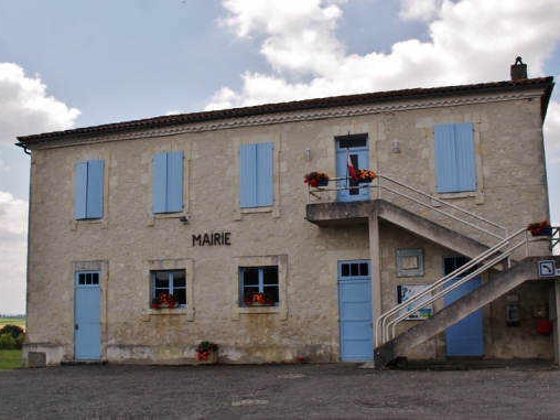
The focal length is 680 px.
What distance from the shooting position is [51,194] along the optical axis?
16.7 m

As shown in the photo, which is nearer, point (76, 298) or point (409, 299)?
point (409, 299)

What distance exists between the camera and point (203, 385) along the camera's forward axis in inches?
421

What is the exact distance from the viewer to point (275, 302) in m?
14.4

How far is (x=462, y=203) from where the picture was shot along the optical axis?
13.3 metres

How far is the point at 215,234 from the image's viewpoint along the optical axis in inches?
588

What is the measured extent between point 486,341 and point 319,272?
3.56 m

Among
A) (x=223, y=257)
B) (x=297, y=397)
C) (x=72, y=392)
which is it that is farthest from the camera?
(x=223, y=257)

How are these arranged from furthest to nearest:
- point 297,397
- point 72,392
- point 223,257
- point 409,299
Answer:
point 223,257 > point 409,299 > point 72,392 > point 297,397

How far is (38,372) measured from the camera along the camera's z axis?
14.6m

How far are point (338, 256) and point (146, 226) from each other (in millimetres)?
4634

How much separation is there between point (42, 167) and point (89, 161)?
1.44m

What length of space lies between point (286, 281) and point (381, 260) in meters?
2.08

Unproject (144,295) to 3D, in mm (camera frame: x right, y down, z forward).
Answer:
(-3064, 1952, 15398)

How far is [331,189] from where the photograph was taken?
45.9ft

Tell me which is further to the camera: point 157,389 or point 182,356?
point 182,356

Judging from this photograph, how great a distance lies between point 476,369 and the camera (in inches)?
440

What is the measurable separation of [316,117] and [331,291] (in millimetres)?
3696

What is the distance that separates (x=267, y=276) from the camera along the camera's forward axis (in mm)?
14552

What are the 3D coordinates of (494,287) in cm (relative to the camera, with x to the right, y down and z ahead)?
(359, 129, 1128)

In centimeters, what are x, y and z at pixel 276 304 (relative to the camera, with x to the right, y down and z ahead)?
(-8, 200, 1430)

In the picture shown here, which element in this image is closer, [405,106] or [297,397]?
[297,397]

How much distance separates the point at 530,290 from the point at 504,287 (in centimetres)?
183
